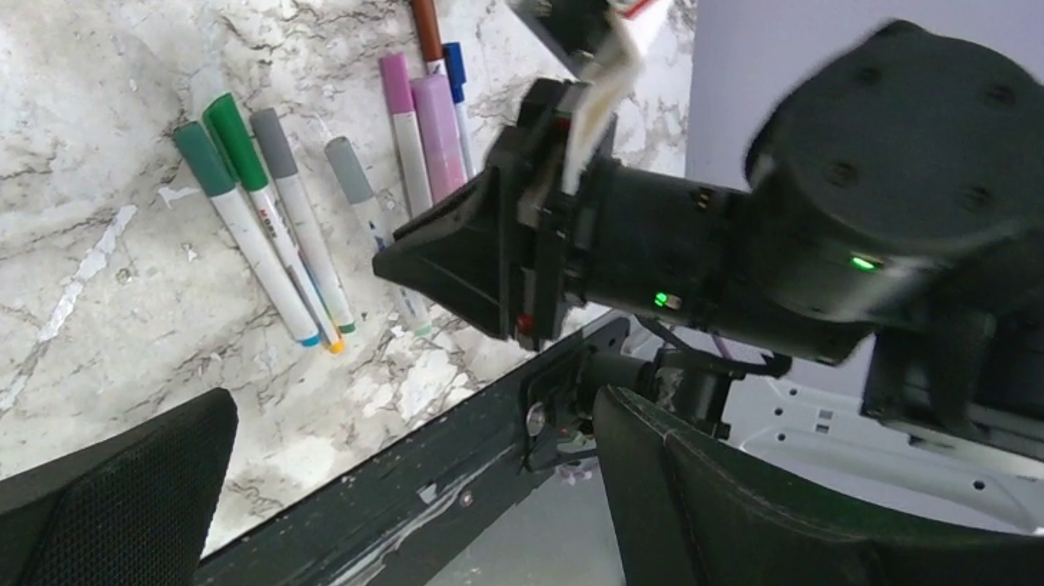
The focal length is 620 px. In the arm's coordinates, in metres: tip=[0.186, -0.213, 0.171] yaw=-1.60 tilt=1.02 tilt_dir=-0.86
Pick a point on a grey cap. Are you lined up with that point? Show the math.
Grey cap: at (266, 127)
Where the gripper would land if it went straight down: (109, 301)
Error right in the picture ≈ 0.075 m
Error up in the picture ≈ 0.069 m
Picture right, in the arm's axes = (cos(yaw), sin(yaw)) = (cos(-1.60), sin(-1.60)) = (-0.029, -1.000)
Picture up, in the arm's axes = (-sin(yaw), cos(yaw)) = (1.000, -0.029)
Move = error right * picture right + error up * picture up = 0.075 * (-0.029, -1.000) + 0.069 * (1.000, -0.029) = (0.067, -0.077) m
Target = tip + move = (0.186, -0.213) + (0.067, -0.077) = (0.253, -0.290) m
Distance to move = sqrt(0.067^2 + (-0.077)^2) = 0.102 m
Lined up (within 0.02 m)? 0.102 >= 0.02, so no
